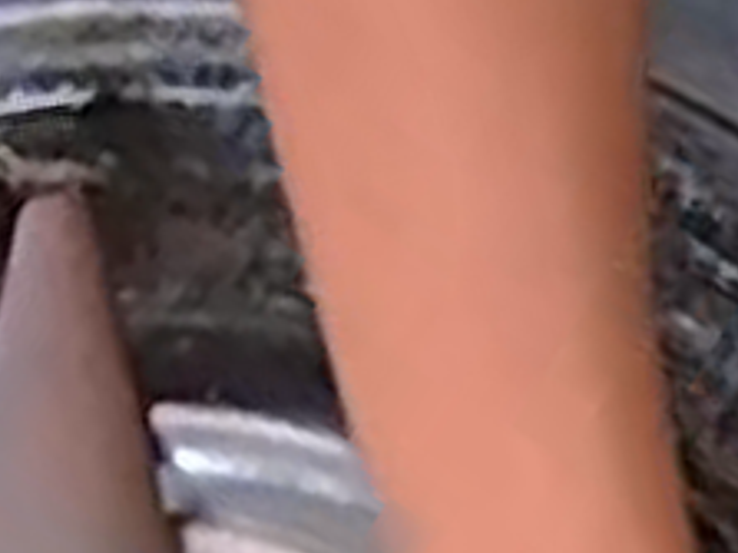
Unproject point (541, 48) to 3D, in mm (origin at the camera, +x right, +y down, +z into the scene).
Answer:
(28, -38, 414)

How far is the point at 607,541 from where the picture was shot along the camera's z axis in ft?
1.414

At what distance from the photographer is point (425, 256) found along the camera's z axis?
1.386 feet

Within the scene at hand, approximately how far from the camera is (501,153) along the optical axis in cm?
41.6

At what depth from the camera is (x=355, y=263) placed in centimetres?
43.1

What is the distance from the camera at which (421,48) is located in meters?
0.410

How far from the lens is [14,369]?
0.512 metres

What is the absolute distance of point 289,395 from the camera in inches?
20.74

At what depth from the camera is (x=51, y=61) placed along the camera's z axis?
55.2 centimetres

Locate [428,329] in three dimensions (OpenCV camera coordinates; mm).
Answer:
(10, 9, 427)

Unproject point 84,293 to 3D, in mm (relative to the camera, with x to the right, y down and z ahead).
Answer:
(-58, 3, 514)

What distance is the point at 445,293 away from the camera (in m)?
0.424
